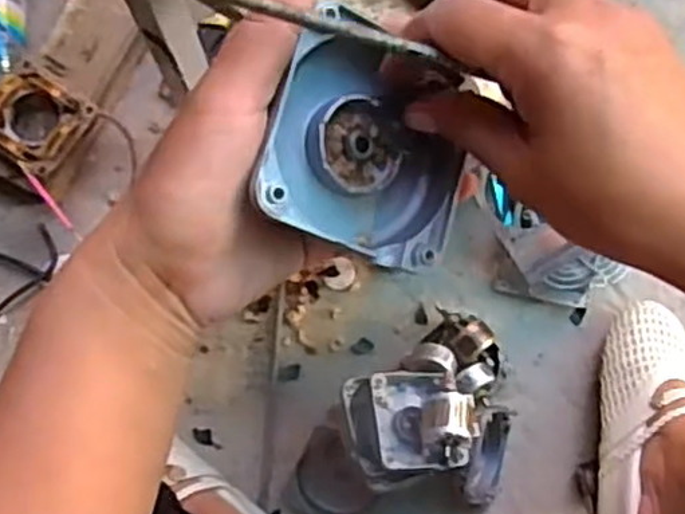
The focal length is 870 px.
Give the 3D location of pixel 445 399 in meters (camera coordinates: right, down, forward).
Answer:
(0.087, 0.120, 0.728)

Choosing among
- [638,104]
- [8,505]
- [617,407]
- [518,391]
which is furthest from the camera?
[518,391]

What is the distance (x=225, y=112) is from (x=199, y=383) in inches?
23.21

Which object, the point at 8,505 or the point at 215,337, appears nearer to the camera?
the point at 8,505

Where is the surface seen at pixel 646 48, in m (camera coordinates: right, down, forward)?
(0.101, -0.069, 0.282)

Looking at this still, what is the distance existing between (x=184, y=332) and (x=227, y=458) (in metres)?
0.54

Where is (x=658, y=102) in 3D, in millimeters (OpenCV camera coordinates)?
(102, -50, 274)

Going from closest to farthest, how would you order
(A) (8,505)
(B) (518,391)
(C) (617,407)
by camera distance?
(A) (8,505) < (C) (617,407) < (B) (518,391)

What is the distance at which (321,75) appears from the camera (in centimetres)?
33.2

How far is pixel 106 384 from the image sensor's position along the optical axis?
31.1 cm

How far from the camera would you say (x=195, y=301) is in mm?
321

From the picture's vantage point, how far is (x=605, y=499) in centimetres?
73.2

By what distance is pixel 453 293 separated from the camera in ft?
2.77

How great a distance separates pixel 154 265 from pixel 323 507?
1.835 ft

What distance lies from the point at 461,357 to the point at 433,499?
13.9 centimetres

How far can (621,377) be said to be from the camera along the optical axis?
76.4 centimetres

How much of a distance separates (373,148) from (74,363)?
0.436ft

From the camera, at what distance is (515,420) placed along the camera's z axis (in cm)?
82.5

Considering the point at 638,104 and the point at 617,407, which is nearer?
the point at 638,104

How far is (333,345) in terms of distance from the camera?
84.5 cm

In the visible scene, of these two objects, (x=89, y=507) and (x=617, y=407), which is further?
(x=617, y=407)

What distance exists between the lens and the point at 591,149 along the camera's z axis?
0.27 metres

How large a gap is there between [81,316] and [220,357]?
549 mm
